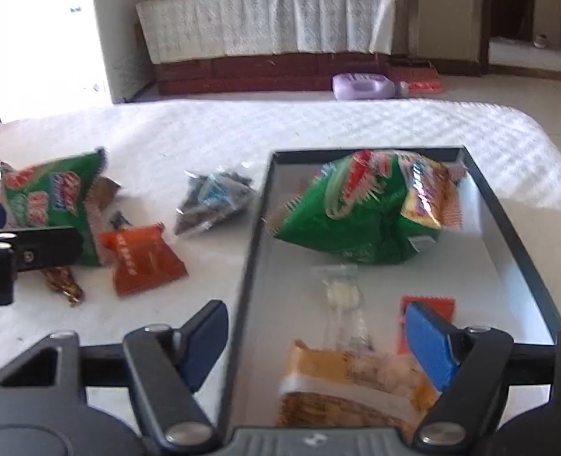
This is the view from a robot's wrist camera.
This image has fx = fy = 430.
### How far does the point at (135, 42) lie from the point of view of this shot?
2052 millimeters

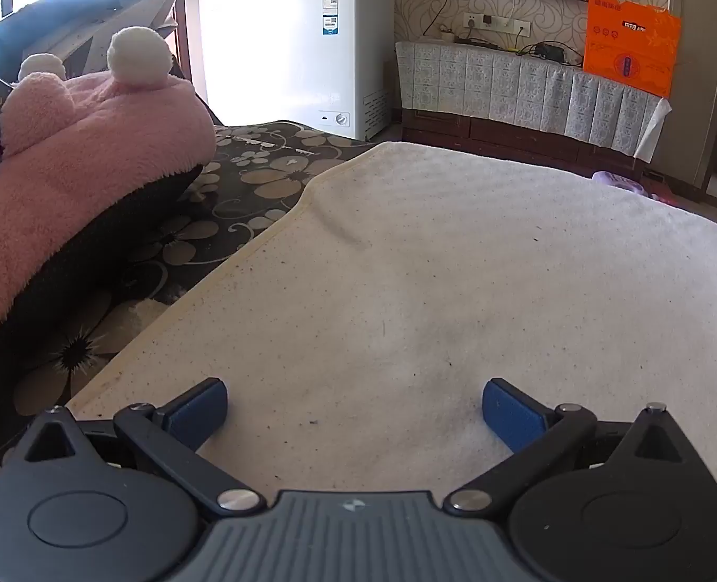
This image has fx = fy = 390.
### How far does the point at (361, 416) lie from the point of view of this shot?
149 millimeters

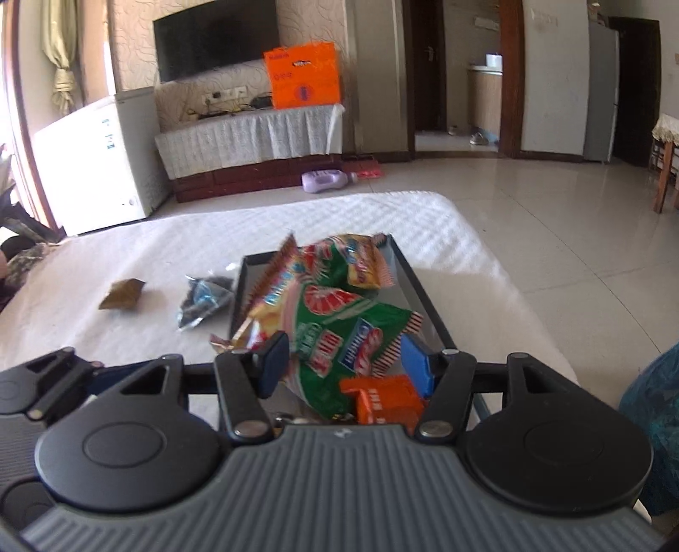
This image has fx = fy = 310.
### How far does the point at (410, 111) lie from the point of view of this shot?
2084 millimeters

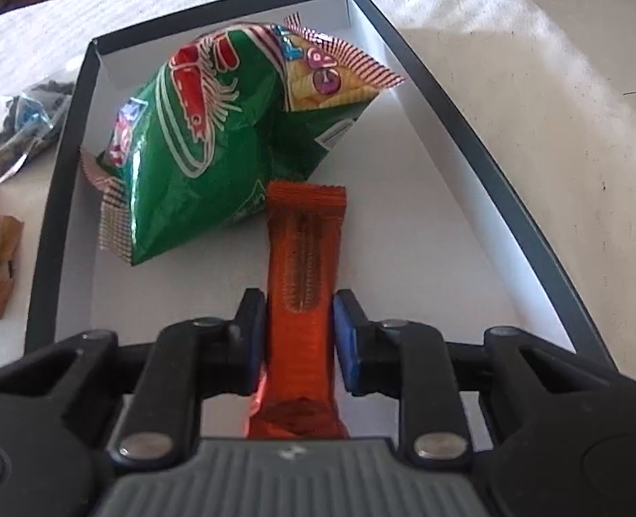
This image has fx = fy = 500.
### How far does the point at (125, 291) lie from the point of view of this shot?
205 millimeters

